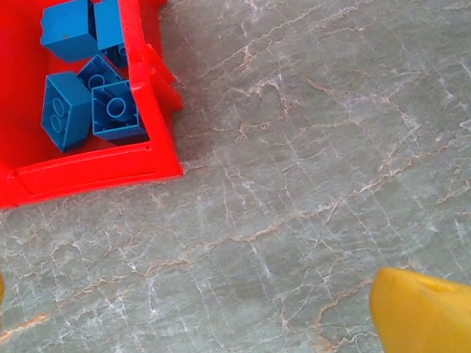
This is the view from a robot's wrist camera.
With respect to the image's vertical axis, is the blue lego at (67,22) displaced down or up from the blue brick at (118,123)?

up

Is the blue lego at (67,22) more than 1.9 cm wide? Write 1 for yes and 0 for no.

1

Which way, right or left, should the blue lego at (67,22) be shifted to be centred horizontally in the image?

right

